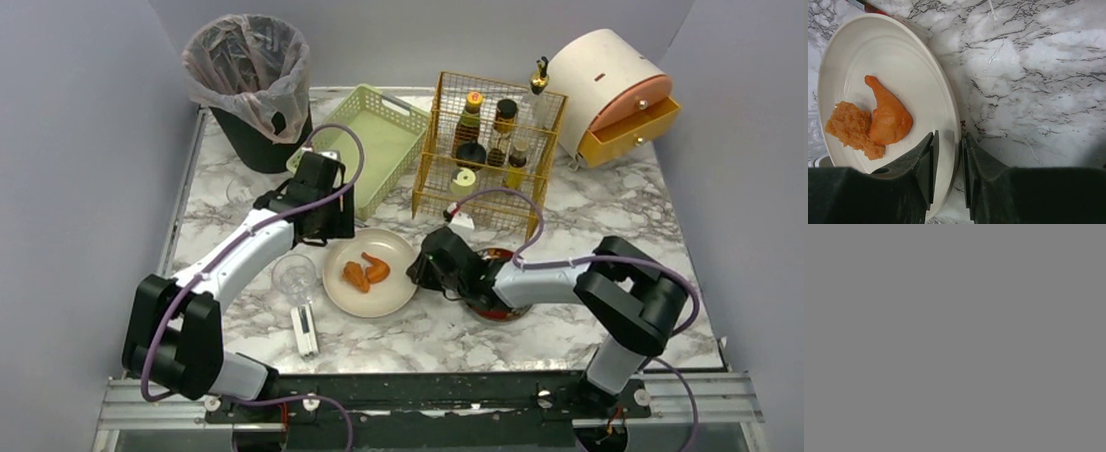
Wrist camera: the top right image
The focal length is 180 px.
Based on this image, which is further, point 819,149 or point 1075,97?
point 819,149

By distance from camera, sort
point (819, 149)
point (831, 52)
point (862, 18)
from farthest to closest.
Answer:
point (819, 149) → point (831, 52) → point (862, 18)

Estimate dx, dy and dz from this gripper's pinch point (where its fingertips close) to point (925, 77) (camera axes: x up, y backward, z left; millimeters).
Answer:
(51, -12, 23)

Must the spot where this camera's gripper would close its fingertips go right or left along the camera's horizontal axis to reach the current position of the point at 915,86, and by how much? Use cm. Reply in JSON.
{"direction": "left", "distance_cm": 3.3}

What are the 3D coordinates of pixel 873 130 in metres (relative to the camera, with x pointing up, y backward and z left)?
(-0.016, -0.175, 0.082)

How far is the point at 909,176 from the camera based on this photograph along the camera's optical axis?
0.224 ft

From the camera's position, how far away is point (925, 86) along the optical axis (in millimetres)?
163

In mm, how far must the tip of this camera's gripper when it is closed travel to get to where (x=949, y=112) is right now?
21

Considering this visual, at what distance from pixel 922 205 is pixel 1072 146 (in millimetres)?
97

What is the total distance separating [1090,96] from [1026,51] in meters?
0.047

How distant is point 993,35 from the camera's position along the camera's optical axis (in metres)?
0.129

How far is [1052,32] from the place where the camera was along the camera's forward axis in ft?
0.363

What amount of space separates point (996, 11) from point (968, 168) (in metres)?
0.107

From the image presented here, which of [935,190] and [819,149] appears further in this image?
[819,149]

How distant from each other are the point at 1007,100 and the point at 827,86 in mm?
210

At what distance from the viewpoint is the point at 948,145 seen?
160 mm

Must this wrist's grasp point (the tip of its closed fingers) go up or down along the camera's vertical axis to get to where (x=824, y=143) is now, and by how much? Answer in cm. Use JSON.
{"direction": "down", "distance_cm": 2.8}

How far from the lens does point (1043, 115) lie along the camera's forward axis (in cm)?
12.1

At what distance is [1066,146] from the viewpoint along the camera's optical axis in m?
0.117

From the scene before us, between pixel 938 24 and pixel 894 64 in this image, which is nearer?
pixel 938 24

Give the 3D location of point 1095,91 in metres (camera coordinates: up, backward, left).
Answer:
(0.013, -0.104, -0.079)

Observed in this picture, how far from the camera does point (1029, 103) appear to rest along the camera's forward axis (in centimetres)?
12.4

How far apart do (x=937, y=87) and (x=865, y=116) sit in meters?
0.093

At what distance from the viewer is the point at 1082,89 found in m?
0.108

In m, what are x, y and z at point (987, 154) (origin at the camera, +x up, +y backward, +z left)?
(-0.022, -0.098, -0.015)

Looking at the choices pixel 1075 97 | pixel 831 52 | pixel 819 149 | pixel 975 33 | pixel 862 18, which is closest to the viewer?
pixel 1075 97
